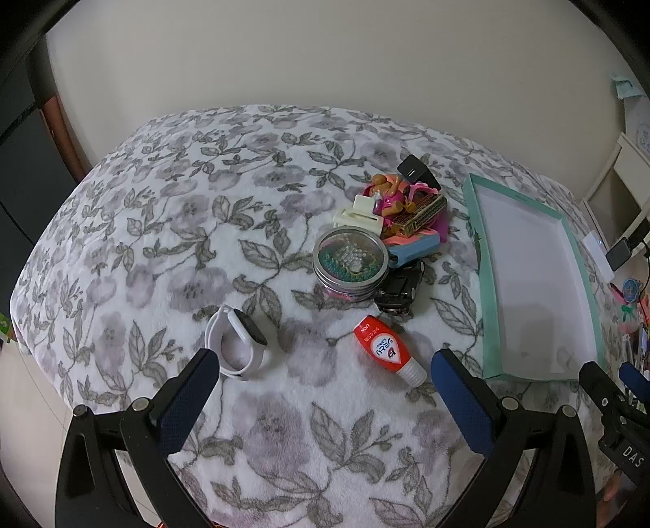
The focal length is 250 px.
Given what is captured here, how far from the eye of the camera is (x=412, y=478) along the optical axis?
152mm

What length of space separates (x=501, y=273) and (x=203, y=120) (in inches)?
26.50

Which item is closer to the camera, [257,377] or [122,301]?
[257,377]

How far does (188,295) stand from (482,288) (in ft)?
1.049

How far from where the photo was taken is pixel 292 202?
0.998ft

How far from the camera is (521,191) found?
0.351 meters

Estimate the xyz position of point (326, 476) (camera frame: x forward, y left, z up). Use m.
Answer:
(0.156, -0.002, -0.159)

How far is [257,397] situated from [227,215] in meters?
0.216

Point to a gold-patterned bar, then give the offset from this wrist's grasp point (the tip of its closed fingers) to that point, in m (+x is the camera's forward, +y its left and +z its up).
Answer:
(421, 211), offset (0.117, -0.105, 0.107)

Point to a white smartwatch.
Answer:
(238, 343)

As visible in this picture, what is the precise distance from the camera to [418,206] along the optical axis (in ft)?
0.854

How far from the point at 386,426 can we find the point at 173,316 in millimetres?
228

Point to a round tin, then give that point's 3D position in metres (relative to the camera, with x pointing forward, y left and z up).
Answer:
(352, 262), at (0.226, -0.026, 0.015)

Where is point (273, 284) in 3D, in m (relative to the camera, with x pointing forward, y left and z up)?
(0.244, 0.050, -0.005)

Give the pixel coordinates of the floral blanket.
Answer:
[163,228]

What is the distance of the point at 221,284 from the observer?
243mm

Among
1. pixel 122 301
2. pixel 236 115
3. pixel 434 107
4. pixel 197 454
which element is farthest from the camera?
pixel 236 115

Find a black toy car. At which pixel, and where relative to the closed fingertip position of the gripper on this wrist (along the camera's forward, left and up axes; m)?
(400, 291), offset (0.075, -0.065, 0.025)

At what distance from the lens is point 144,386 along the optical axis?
18.3cm

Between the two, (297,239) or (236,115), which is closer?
(297,239)

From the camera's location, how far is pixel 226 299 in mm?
234

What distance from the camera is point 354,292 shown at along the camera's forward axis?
0.215 m

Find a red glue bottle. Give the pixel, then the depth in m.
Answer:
(386,349), 0.195 m
